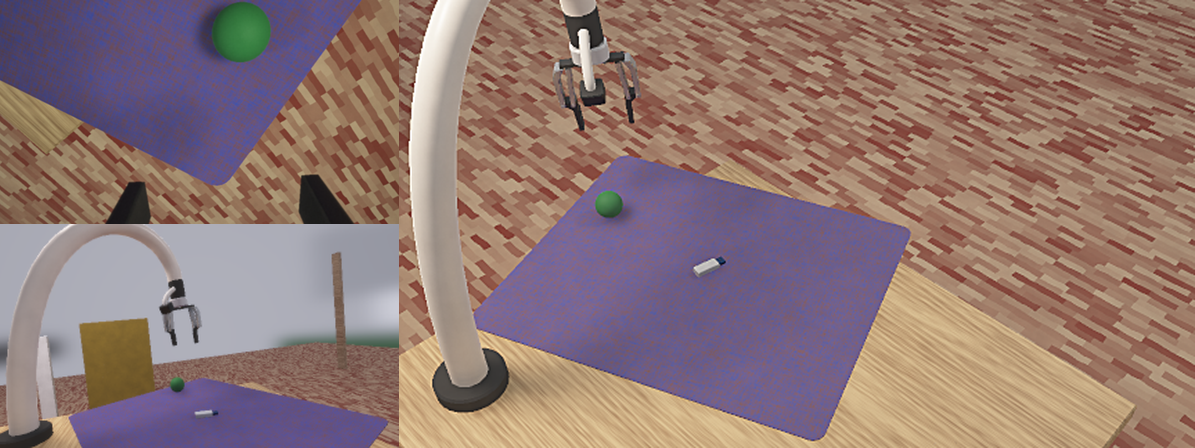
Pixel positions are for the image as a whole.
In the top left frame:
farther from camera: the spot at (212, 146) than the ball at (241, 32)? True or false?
true
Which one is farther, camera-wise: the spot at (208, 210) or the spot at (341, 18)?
the spot at (208, 210)
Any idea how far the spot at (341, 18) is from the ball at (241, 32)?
9.0 cm
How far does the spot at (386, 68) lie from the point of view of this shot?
79.6 cm
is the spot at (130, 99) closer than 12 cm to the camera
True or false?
false
